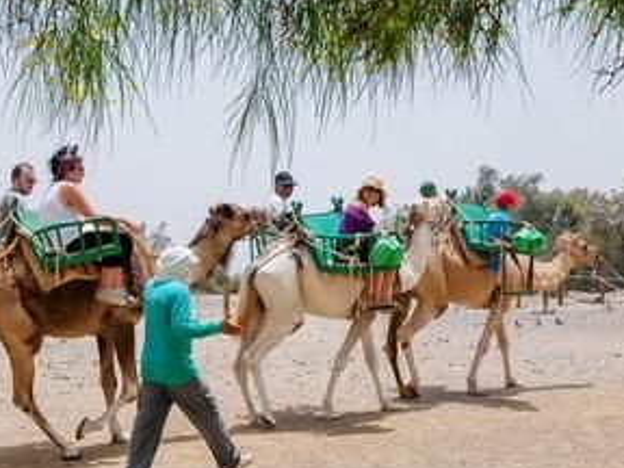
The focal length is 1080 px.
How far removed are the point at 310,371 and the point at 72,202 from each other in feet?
18.9

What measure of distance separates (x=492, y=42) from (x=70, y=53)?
153 cm

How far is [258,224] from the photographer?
9930 mm

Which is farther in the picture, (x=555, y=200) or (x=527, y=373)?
(x=555, y=200)

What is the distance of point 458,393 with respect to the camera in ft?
38.6

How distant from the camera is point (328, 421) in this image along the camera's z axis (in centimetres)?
993

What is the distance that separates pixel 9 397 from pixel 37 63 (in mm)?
8698

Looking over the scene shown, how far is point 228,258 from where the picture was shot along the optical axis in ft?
32.7

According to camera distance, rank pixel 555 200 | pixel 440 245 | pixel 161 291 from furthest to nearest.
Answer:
pixel 555 200
pixel 440 245
pixel 161 291

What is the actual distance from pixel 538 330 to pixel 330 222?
12147mm

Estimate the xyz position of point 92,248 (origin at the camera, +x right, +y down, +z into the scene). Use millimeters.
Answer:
(-1746, 110, 8441)

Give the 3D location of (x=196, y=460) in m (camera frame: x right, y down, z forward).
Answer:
(-0.88, 1.73, 8.10)

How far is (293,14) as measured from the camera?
363cm

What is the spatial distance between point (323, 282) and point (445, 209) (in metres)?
2.04

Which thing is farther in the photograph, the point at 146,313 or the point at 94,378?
the point at 94,378

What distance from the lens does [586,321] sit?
80.8 feet

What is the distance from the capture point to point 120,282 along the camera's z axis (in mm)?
8552

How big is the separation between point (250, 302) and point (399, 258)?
4.79 feet

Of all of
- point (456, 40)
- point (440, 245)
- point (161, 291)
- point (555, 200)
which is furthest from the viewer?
point (555, 200)

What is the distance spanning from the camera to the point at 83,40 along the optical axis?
11.4ft

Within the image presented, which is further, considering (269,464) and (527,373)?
(527,373)

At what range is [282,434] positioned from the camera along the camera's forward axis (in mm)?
9253

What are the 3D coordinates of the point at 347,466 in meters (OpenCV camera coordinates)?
(0.26, 1.67, 7.68)
